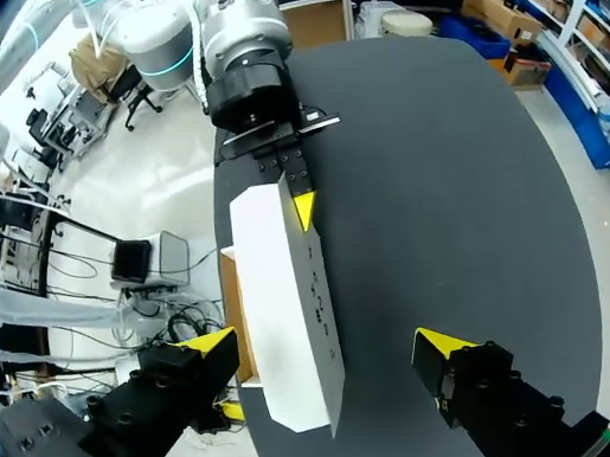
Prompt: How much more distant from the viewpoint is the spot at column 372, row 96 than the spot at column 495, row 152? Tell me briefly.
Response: Approximately 8.6 cm.

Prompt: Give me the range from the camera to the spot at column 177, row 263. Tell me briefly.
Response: 105.4 cm.

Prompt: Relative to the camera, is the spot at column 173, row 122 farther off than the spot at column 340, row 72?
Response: Yes

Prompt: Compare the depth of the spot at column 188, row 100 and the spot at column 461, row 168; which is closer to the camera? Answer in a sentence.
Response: The spot at column 461, row 168 is in front.

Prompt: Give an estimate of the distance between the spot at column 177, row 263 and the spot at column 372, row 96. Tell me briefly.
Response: Somewhere around 104.8 cm.

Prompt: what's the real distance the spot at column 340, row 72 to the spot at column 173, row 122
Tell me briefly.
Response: Just about 177.1 cm.

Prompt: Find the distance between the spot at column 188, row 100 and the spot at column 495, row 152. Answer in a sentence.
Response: That's roughly 217.6 cm.

